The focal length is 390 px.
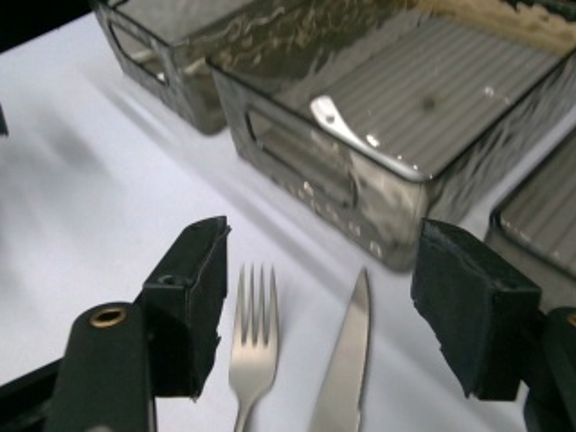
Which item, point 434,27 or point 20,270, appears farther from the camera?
point 434,27

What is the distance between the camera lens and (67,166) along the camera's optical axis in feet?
0.990

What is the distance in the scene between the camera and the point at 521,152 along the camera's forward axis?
0.762ft

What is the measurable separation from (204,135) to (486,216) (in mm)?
204

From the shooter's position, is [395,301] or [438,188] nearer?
[438,188]

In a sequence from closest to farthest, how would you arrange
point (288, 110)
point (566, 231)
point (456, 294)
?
point (456, 294)
point (288, 110)
point (566, 231)

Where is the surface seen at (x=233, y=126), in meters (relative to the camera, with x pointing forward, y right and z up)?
(0.253, -0.036, 0.058)

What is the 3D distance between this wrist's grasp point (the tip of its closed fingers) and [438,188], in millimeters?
74

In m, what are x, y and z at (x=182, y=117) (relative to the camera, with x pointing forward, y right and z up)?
(0.311, -0.084, 0.078)

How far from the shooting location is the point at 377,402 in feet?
0.578

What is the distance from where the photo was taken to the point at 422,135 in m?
0.268

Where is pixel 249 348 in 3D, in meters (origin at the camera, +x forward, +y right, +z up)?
(0.197, -0.020, -0.067)

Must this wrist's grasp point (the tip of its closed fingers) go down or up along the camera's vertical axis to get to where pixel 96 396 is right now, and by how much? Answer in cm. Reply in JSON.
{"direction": "down", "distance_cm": 1.7}

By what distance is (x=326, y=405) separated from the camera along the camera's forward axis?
17.6 cm

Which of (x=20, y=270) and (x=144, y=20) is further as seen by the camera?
(x=144, y=20)

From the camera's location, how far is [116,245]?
249mm

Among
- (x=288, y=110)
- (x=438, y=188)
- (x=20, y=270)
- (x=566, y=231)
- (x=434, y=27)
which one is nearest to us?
(x=438, y=188)

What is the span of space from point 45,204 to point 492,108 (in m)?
0.326

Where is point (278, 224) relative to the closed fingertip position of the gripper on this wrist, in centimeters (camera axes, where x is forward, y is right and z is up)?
(12.9, -1.3, 0.1)

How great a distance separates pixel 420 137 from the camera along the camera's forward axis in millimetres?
267

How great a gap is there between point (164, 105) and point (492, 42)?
0.277m

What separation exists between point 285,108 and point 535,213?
15.3cm

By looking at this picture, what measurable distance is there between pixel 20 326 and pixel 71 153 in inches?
5.71

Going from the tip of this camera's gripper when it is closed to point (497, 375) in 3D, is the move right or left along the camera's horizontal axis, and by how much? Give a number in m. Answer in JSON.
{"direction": "right", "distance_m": 0.032}

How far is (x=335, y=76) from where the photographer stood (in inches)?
12.52

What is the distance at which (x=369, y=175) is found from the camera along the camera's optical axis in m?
0.171

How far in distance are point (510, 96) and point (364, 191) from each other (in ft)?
0.565
